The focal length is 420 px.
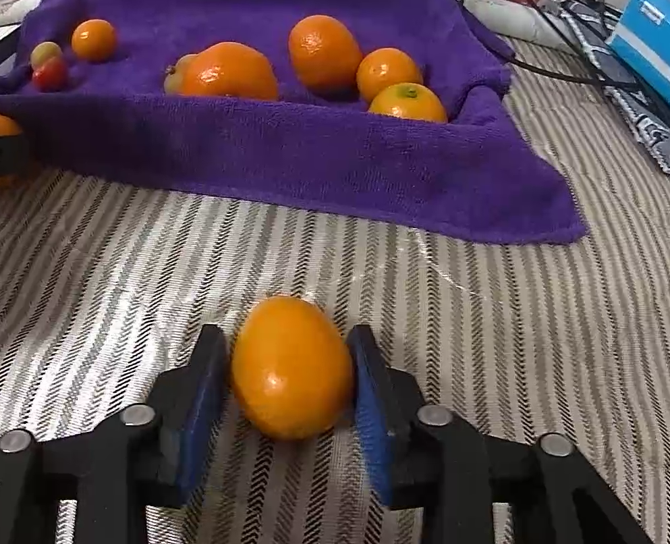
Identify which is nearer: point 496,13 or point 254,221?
point 254,221

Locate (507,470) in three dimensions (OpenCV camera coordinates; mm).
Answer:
(36, 40, 72)

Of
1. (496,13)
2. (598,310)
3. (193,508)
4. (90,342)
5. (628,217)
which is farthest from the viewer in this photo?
(496,13)

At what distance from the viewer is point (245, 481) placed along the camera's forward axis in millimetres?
103

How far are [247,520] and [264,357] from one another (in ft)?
0.16

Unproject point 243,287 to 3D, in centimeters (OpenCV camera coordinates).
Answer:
(-3.2, 0.5, 14.1)

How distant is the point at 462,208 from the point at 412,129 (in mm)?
37

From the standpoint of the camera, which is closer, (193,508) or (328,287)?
(193,508)

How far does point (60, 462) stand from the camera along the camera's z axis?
63mm

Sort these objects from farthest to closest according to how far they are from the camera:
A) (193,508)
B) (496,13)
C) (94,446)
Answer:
(496,13) > (193,508) > (94,446)

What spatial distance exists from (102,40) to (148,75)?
0.05 meters

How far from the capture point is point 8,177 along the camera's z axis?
0.507 feet

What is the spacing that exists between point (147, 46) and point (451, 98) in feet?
0.68

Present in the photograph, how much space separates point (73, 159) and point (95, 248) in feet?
0.18

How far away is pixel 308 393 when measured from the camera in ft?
0.32

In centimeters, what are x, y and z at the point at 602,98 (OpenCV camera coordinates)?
(20.9, -12.3, 24.9)

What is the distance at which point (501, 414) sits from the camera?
0.396ft

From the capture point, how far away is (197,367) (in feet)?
0.31

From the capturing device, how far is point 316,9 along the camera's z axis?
268 mm

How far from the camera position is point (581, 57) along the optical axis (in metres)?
0.25

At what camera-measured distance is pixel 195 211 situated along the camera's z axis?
0.523 feet

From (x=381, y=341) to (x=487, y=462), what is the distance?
2.68 inches

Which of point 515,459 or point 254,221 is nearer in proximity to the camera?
point 515,459
